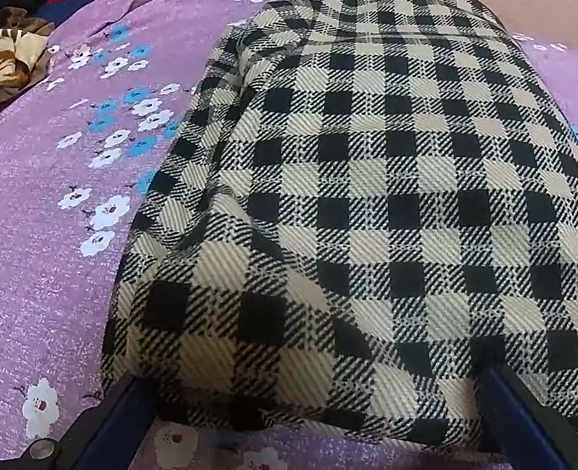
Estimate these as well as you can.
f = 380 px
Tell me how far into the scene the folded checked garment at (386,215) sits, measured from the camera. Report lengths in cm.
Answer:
about 14.2 centimetres
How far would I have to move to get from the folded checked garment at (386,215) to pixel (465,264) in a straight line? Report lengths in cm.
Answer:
about 3.5 centimetres
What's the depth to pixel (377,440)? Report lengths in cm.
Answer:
about 10.0 centimetres
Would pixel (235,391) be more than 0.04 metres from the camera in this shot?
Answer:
yes
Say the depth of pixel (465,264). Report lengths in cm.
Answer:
about 12.6 centimetres
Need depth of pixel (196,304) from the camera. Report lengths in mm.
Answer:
about 99 millimetres
